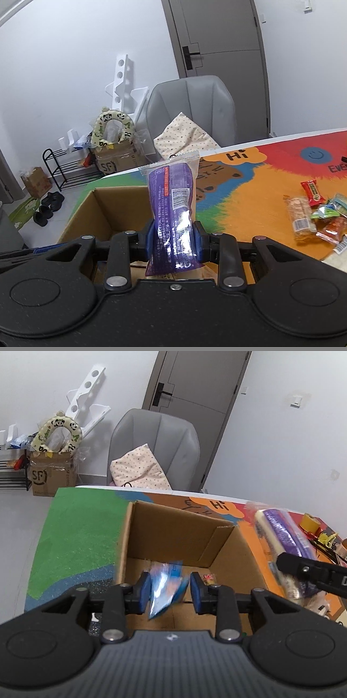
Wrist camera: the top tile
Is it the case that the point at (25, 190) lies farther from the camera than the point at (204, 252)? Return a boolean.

true

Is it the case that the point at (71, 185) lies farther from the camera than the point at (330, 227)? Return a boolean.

true

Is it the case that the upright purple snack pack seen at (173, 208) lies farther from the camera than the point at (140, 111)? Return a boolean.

false

